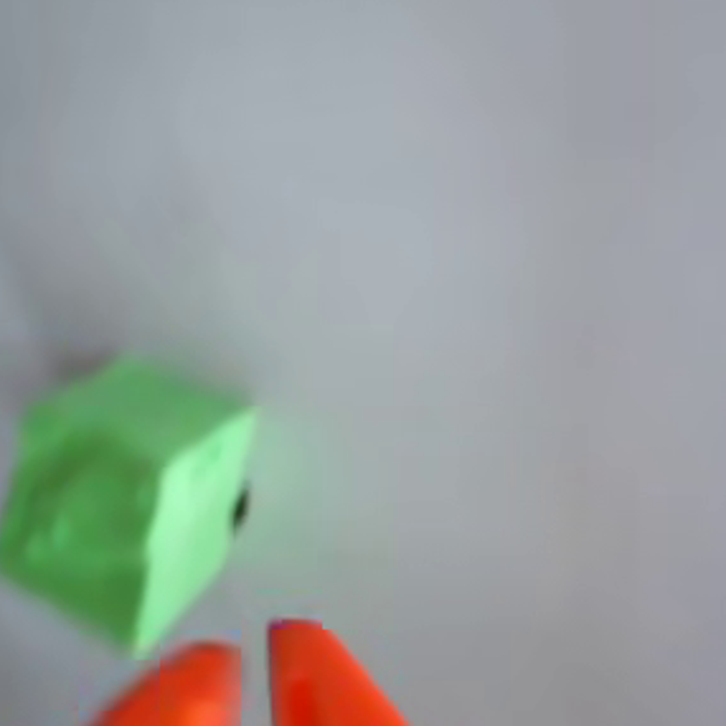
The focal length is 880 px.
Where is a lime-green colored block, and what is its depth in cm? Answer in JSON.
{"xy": [115, 531], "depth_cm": 13.5}
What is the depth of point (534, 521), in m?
0.14
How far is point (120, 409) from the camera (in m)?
0.15
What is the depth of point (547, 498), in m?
0.14
